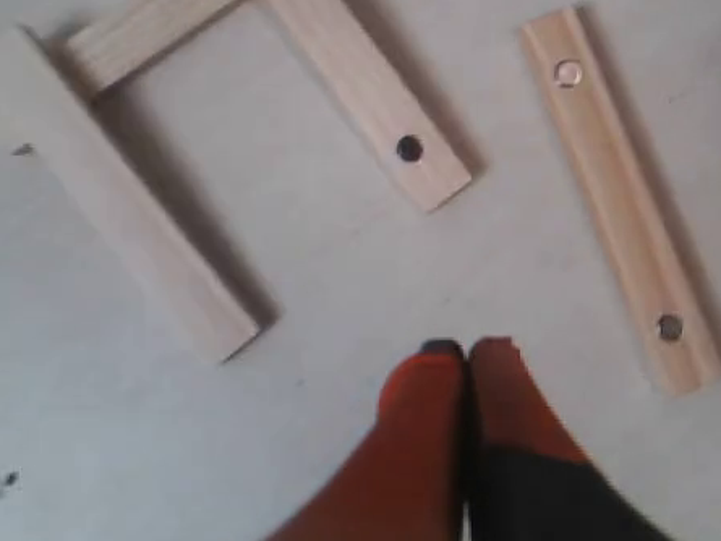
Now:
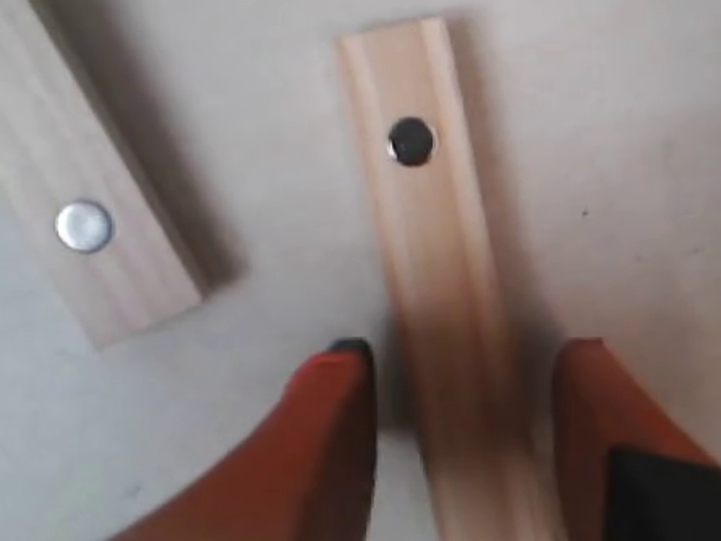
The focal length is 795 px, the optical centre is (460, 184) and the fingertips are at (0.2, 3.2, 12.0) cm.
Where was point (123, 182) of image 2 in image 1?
[425, 122]
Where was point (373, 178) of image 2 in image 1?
[551, 99]
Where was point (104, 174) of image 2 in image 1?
[415, 120]
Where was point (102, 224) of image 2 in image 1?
[418, 146]
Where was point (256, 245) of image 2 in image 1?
[494, 150]
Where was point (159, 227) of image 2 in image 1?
[445, 144]
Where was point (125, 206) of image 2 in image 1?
[427, 135]
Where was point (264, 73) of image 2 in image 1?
[483, 58]
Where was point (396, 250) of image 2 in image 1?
[570, 137]
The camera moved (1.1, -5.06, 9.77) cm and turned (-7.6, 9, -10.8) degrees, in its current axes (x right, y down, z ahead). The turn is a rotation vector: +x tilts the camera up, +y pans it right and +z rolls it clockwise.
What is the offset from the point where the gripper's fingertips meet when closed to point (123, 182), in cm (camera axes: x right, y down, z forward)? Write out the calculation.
Match in image 1: (425, 122)
Lens distortion: small
Corrected for the turn = (425, 122) rotated by (7.6, -9, 10.8) degrees = (320, -5)
Parallax in x = 320 − 123 = 197 px
Pixels from centre = 320 − 460 = -140 px
Depth = (focal length × move right − pixels from centre × move ahead) ÷ parallax = (795 × 1.1 − (-140) × 9.77) ÷ 197 = (874.5 − (-1367.8)) ÷ 197 = 2242.3 ÷ 197 = 11.4 cm
Right of the camera = (x − centre x) × depth ÷ focal length = (123 − 460) × 11.4 ÷ 795 = -4.8 cm
Down from the camera = (y − centre y) × depth ÷ focal length = (182 − 184) × 11.4 ÷ 795 = 0.0 cm
Offset = (right, down, depth) − fingertips = (-4.8, 0.0, 11.4) − (0.2, 3.2, 12.0) = (-5.0, -3.2, -0.6) cm
If I closed now, would that point be between the fingertips? no
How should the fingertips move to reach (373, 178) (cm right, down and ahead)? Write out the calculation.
Match in image 1: (551, 99)
Lens distortion: small
Corrected for the turn = (551, 99) rotated by (7.6, -9, 10.8) degrees = (451, -1)
Parallax in y = -1 − 178 = -179 px
Pixels from centre = -1 − 184 = -185 px
Depth = (focal length × move down − pixels from centre × move ahead) ÷ parallax = (795 × (-5.06) − (-185) × 9.77) ÷ (-179) = (-4022.7 − (-1807.45)) ÷ (-179) = -2215.25 ÷ (-179) = 12.4 cm
Right of the camera = (x − centre x) × depth ÷ focal length = (373 − 460) × 12.4 ÷ 795 = -1.4 cm
Down from the camera = (y − centre y) × depth ÷ focal length = (178 − 184) × 12.4 ÷ 795 = -0.1 cm
Offset = (right, down, depth) − fingertips = (-1.4, -0.1, 12.4) − (0.2, 3.2, 12.0) = (-1.6, -3.3, 0.4) cm
If I closed now, would that point be between the fingertips? no
